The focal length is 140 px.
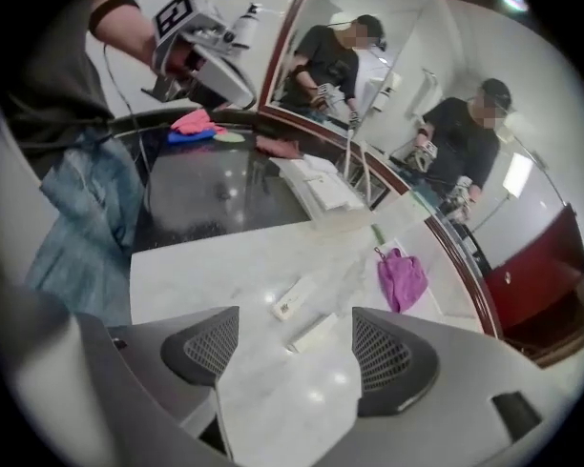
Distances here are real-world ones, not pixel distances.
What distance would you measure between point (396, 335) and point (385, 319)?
17 mm

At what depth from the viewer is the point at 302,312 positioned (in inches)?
7.51

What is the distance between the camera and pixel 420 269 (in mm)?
272

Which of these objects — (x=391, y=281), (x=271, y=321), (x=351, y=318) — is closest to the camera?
(x=271, y=321)

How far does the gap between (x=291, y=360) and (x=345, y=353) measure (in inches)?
3.33

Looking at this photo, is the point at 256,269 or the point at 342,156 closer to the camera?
the point at 256,269

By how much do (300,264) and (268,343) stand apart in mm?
128

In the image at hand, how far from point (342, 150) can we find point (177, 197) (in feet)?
1.767

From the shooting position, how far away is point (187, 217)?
0.725ft

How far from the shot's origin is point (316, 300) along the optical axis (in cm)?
20.7

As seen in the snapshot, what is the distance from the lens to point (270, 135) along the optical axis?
1.788ft

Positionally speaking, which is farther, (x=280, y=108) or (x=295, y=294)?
(x=280, y=108)

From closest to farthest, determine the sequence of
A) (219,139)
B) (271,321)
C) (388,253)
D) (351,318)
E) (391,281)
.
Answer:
(271,321), (351,318), (391,281), (388,253), (219,139)

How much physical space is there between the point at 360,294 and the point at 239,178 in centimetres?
36.3

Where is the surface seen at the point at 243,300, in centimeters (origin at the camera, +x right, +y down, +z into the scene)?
(-6.5, 9.0, 17.6)

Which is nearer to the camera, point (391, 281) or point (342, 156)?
point (391, 281)

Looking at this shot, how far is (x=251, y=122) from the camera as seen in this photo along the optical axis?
0.512 m

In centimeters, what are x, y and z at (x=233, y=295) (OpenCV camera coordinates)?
(-7.9, 8.3, 17.6)

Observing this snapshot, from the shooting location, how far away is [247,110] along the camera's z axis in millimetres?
462

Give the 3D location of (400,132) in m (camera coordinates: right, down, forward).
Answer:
(0.890, -0.843, 0.871)

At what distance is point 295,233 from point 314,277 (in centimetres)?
9.3

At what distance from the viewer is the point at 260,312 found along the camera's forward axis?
0.571ft

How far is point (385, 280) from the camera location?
0.855 feet
